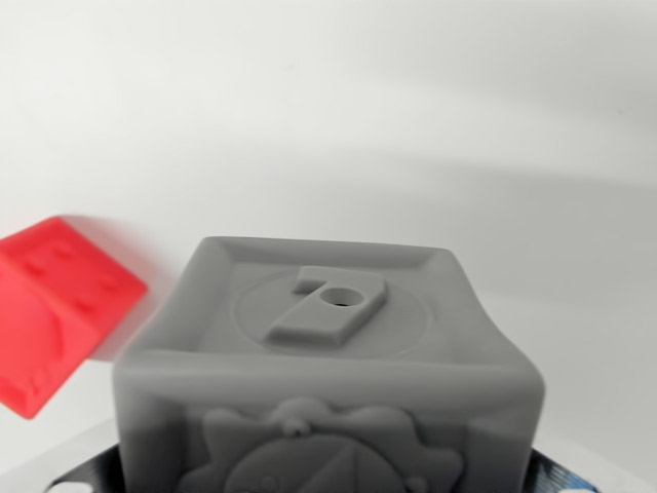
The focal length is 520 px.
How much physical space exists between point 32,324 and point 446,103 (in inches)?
7.59

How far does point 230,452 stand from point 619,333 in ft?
0.81

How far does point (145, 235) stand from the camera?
24.6cm

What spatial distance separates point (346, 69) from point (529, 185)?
0.10 metres

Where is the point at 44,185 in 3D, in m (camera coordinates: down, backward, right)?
(-0.029, -0.239, -0.134)

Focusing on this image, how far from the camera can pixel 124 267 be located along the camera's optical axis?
250 mm

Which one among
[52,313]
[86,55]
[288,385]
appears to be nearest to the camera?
[288,385]

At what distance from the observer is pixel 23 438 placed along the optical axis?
10.90 inches

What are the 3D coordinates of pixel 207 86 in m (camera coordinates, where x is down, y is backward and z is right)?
(-0.070, -0.227, -0.056)

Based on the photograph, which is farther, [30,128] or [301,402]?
[30,128]

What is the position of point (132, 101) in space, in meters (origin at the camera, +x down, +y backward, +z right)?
(-0.064, -0.229, -0.089)

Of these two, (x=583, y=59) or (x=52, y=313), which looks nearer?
(x=52, y=313)

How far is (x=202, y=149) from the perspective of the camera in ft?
0.77

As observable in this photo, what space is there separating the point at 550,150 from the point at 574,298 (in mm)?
75

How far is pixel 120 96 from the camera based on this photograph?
22.8cm

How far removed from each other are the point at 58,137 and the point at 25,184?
2.8cm

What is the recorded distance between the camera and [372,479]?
7.4 centimetres

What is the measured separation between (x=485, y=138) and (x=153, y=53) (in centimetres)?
14.9

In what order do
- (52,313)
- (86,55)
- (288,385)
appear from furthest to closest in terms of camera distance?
1. (86,55)
2. (52,313)
3. (288,385)

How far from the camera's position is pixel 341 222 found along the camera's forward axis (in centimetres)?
24.5

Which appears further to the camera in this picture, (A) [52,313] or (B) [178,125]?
(B) [178,125]

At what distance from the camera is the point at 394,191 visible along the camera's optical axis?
0.24 metres

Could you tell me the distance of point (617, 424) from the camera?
0.910 ft
